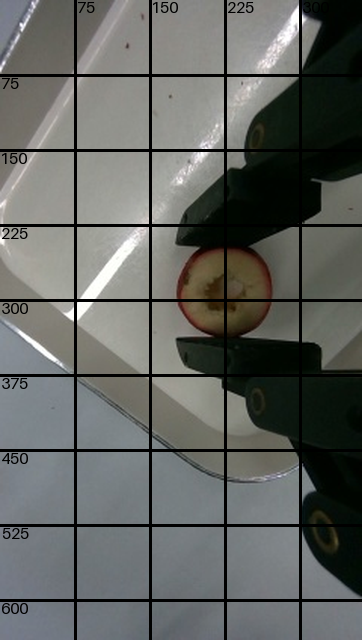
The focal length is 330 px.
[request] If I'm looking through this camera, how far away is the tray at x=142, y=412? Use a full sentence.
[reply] In this image, the depth of the tray at x=142, y=412 is roughly 11.8 centimeters.
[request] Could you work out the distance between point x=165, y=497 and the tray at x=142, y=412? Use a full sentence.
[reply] The distance of point x=165, y=497 from the tray at x=142, y=412 is about 5.0 centimeters.
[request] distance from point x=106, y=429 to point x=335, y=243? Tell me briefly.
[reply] distance from point x=106, y=429 to point x=335, y=243 is roughly 11.2 centimeters
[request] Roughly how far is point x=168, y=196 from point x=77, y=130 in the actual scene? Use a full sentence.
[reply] Measured point to point, point x=168, y=196 and point x=77, y=130 are 3.6 centimeters apart.
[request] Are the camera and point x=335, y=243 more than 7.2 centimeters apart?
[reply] yes
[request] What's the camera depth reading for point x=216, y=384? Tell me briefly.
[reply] Looking through the camera, point x=216, y=384 is about 12.5 centimeters away.
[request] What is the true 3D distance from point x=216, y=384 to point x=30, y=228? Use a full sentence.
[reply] In the real scene, point x=216, y=384 and point x=30, y=228 are separated by 8.8 centimeters, point to point.
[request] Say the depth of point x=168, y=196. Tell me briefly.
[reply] By my estimate, point x=168, y=196 is 11.0 centimeters from the camera.
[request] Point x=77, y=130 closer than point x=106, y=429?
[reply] yes
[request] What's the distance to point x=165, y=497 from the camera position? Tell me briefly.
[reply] The camera is separated from point x=165, y=497 by 14.2 centimeters.
